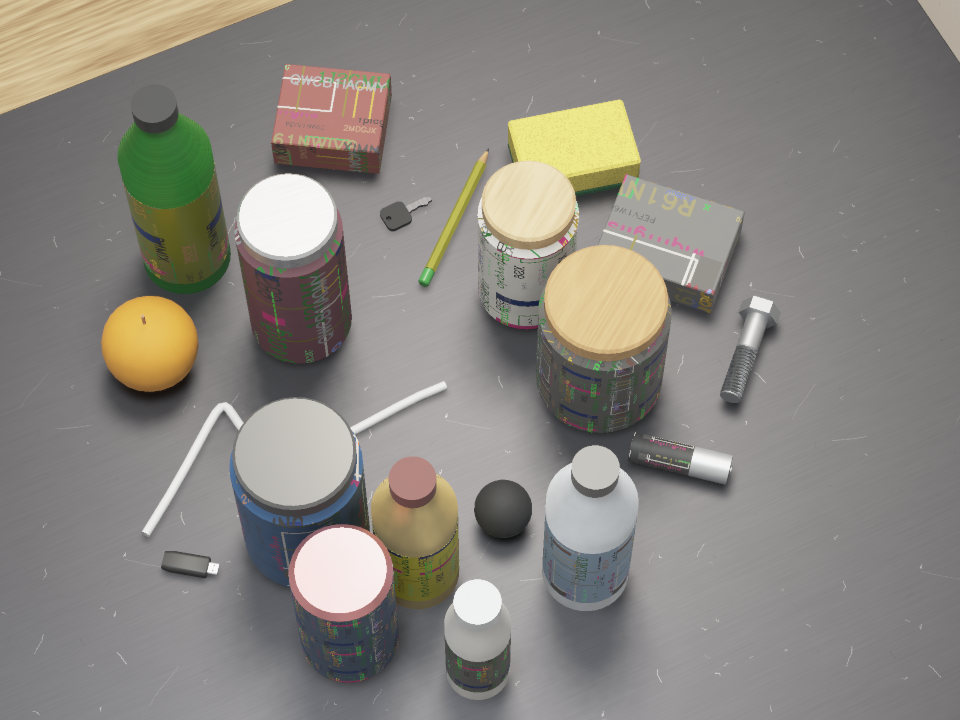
Let me know the depth of the bottle located at x=589, y=530. In feet, please. Digits only.
=> 5.1
What's the distance from my viewpoint to the plug located at x=188, y=564? In feet, please. Digits only.
=> 5.4
How far off is the jar located at x=295, y=479 from whoever took this picture? In feet, please. Digits only.
=> 5.1
The plug located at x=188, y=564 is how far from the surface at x=127, y=343? In feet, please. Digits only.
=> 0.5
Depth of the surface at x=174, y=196 from the viewer? In feet, please. Digits only.
=> 5.4
